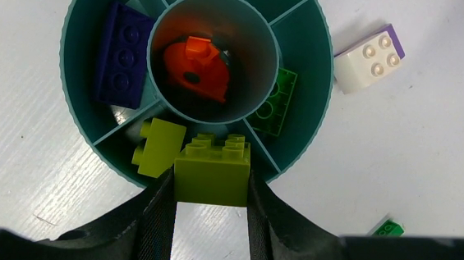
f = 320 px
[request] After turning this image a quarter turn counterclockwise, is the lime-green brick at x=213, y=171 below or above the dark purple brick at x=123, y=55?
[reply] above
[request] From the camera's viewpoint, would 'go right of the lime-green brick at x=213, y=171' be a good hint for finding the dark purple brick at x=123, y=55?
[reply] no
